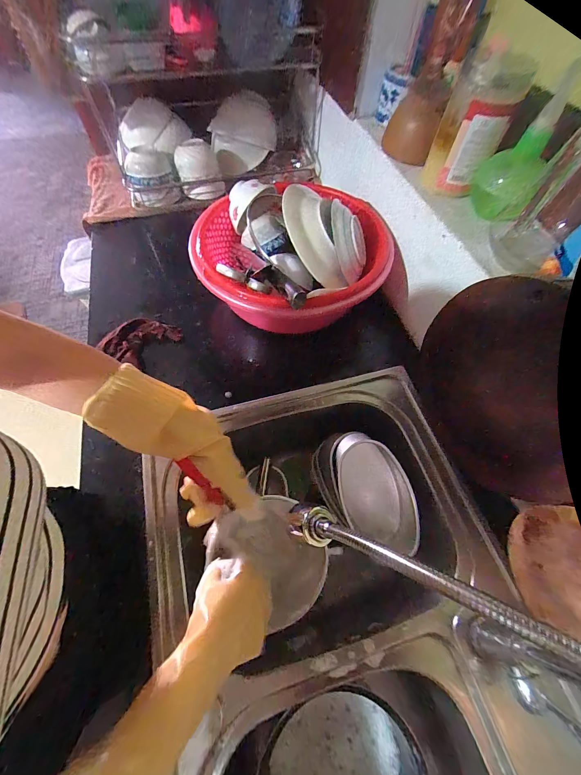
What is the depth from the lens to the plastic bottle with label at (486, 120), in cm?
43.7
